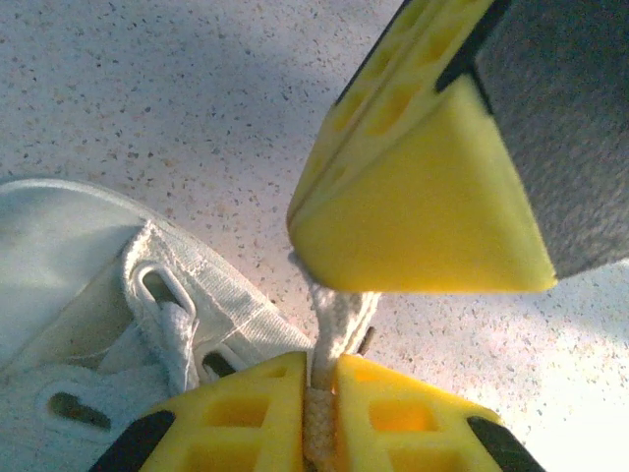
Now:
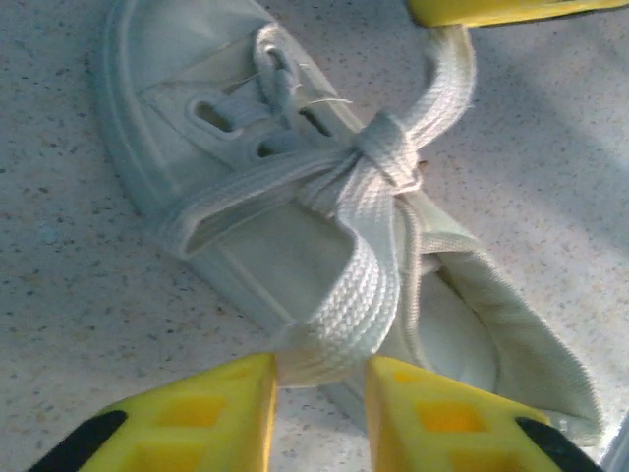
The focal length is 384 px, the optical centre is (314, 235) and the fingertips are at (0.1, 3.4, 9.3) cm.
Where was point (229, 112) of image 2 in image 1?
[101, 403]
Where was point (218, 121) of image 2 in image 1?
[89, 415]
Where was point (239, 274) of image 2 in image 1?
out of view
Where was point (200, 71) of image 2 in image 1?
[47, 343]
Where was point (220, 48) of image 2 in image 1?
[73, 298]
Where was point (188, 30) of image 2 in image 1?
[20, 289]
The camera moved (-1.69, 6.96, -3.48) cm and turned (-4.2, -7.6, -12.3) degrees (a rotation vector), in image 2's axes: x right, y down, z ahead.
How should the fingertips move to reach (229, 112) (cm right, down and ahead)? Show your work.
Match in image 1: (101, 403)
Lens distortion: small
Corrected for the turn = (101, 403) rotated by (4.2, 7.6, 12.3) degrees = (143, 322)
Parallax in y = 322 - 112 = 210 px
Pixels from centre = 322 - 235 = 87 px
Depth = (focal length * move down - pixels from centre * move ahead) / parallax = (384 * 6.96 - 87 * (-3.48)) / 210 = (2672.64 - (-302.76)) / 210 = 2975.4 / 210 = 14.2 cm
Right of the camera = (x - centre x) * depth / focal length = (229 - 314) * 14.2 / 384 = -3.1 cm
Down from the camera = (y - centre y) * depth / focal length = (112 - 235) * 14.2 / 384 = -4.5 cm
Offset = (right, down, depth) - fingertips = (-3.1, -4.5, 14.2) - (0.1, 3.4, 9.3) = (-3.2, -7.9, 4.9) cm
Between the fingers? no
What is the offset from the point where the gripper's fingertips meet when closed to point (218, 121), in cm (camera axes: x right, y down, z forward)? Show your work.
Match in image 1: (89, 415)
Lens distortion: small
Corrected for the turn = (89, 415) rotated by (4.2, 7.6, 12.3) degrees = (131, 330)
Parallax in y = 330 - 121 = 209 px
Pixels from centre = 330 - 235 = 95 px
Depth = (focal length * move down - pixels from centre * move ahead) / parallax = (384 * 6.96 - 95 * (-3.48)) / 209 = (2672.64 - (-330.6)) / 209 = 3003.24 / 209 = 14.4 cm
Right of the camera = (x - centre x) * depth / focal length = (218 - 314) * 14.4 / 384 = -3.6 cm
Down from the camera = (y - centre y) * depth / focal length = (121 - 235) * 14.4 / 384 = -4.3 cm
Offset = (right, down, depth) - fingertips = (-3.6, -4.3, 14.4) - (0.1, 3.4, 9.3) = (-3.7, -7.7, 5.1) cm
Between the fingers? no
